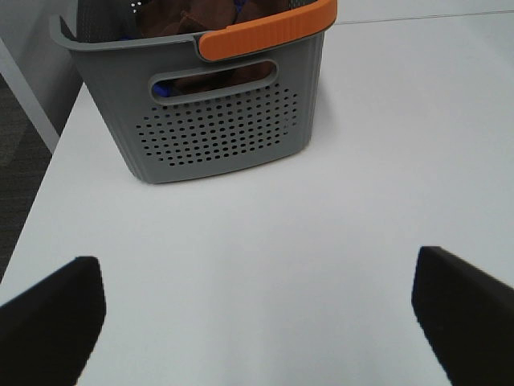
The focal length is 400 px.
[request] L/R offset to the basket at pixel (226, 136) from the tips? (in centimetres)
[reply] 2.8 centimetres left
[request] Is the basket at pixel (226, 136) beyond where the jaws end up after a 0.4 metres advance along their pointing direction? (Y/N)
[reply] N
